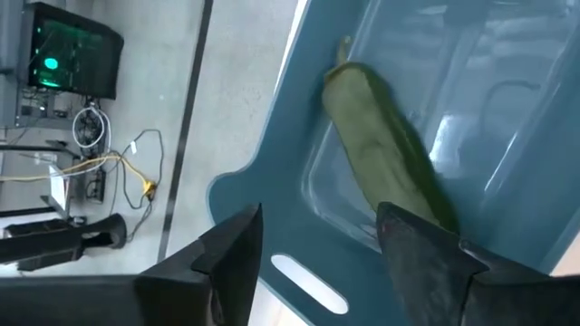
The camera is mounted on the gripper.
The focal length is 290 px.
So how far away from us is the green vegetable located at (x=390, y=167) in this picture?

About 0.5 ft.

Assess if the surface at (x=50, y=204) is at a larger distance from the camera than the surface at (x=67, y=252). (Y/N)

Y.

In this image, is the surface at (x=445, y=110) over 1 ft away from the camera? (Y/N)

N.

What is the distance between the camera and the surface at (x=64, y=131)?

About 8.1 ft.

Tell me the distance between the green vegetable located at (x=390, y=167) and the surface at (x=64, y=131).

About 10.0 ft.

Give me the range from the camera to the surface at (x=163, y=205).

About 5.8 ft.

Could you work out the distance between the surface at (x=31, y=205) and the surface at (x=67, y=252)?

About 4.6 ft.

